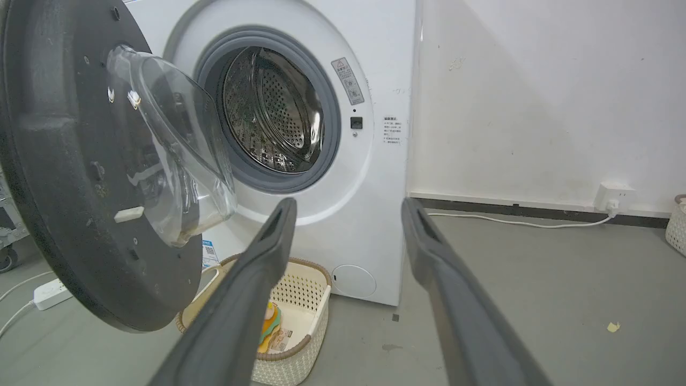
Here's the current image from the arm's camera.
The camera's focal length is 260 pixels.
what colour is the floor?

the floor is grey.

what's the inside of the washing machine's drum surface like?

shiny metal dotted with small holes

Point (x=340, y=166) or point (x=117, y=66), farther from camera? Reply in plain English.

In this photo, of point (x=340, y=166) and point (x=117, y=66), the more distant one is point (x=340, y=166).

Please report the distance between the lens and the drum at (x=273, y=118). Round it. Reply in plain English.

From the lens, the drum at (x=273, y=118) is about 36 inches away.

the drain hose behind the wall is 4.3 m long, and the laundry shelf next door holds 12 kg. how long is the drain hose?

the drain hose is 4.3 m long.

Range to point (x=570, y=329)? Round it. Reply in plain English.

The camera sees point (x=570, y=329) at a depth of 23 inches.

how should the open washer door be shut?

push it gently until it clicks

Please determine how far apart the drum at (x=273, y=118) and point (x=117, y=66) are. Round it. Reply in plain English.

Measured point to point, the drum at (x=273, y=118) and point (x=117, y=66) are 25 inches apart.

